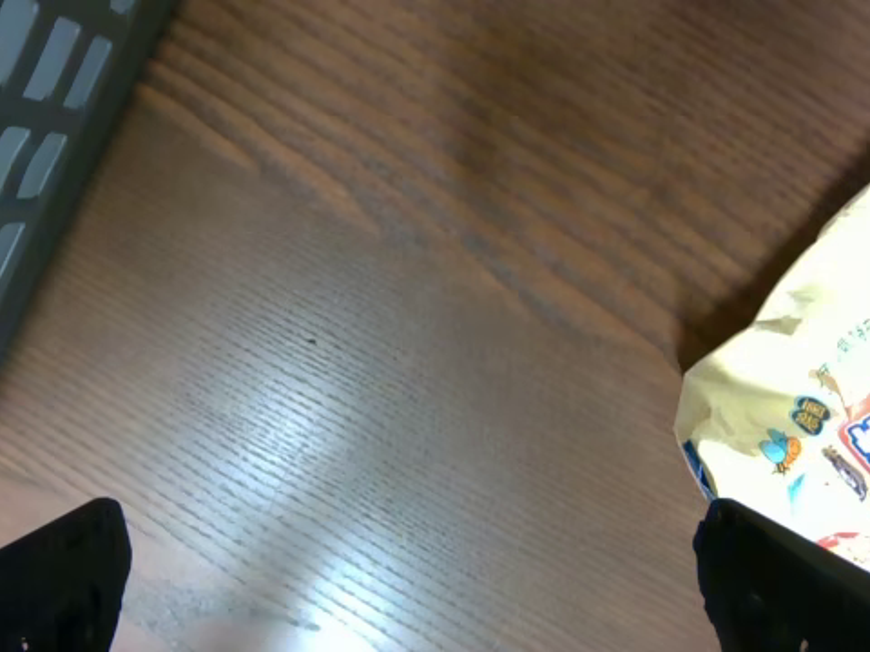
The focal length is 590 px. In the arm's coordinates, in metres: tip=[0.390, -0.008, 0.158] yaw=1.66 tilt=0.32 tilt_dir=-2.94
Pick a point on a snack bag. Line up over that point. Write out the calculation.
Snack bag: pixel (831, 408)
Going straight down, the gripper lands at: (418, 352)
Offset right in the picture ≈ 0.157 m
Offset up in the picture ≈ -0.012 m
Picture right, in the arm's axes = (cos(yaw), sin(yaw)) = (cos(1.66), sin(1.66)) = (-0.089, 0.996)
Picture up, in the arm's axes = (-sin(yaw), cos(yaw)) = (-0.996, -0.089)
Move = offset right * picture right + offset up * picture up = 0.157 * (-0.089, 0.996) + (-0.012) * (-0.996, -0.089) = (-0.002, 0.157) m
Target = tip + move = (0.390, -0.008) + (-0.002, 0.157) = (0.388, 0.149) m
Length of the move = sqrt((-0.002)^2 + 0.157^2) = 0.157 m
Already lined up (within 0.02 m)? 0.157 >= 0.02, so no
